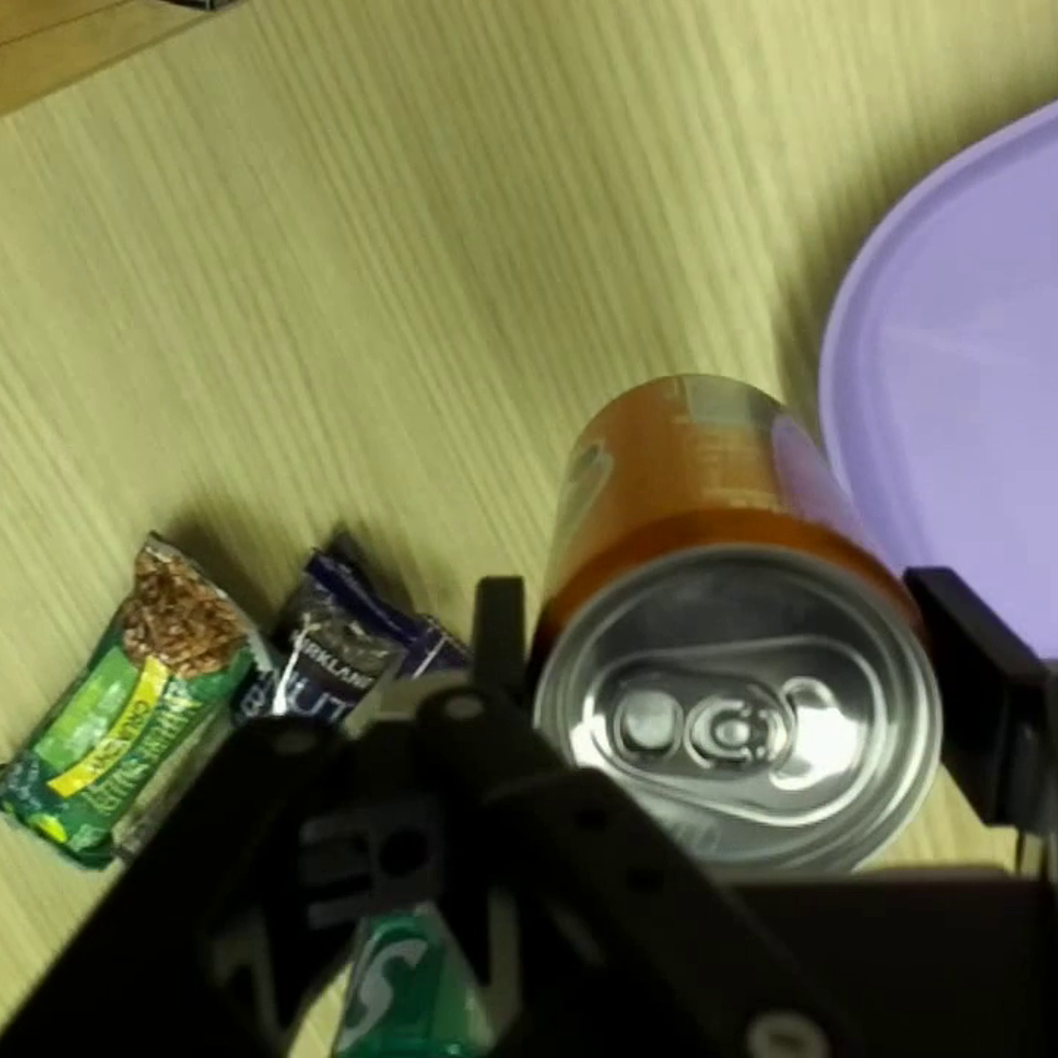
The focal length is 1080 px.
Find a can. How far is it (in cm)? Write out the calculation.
Location: (735, 685)
Endpoints: (545, 591), (927, 660)
Size in the image = sqrt((927 - 545)^2 + (660 - 591)^2) = 388 px
True size: about 5.2 cm
Depth = focal length * true size / size in the image = 1080 * 5.2 / 388 = 14.5 cm
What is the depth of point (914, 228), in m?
0.283
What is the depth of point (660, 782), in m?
0.148
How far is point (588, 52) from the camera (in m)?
0.277
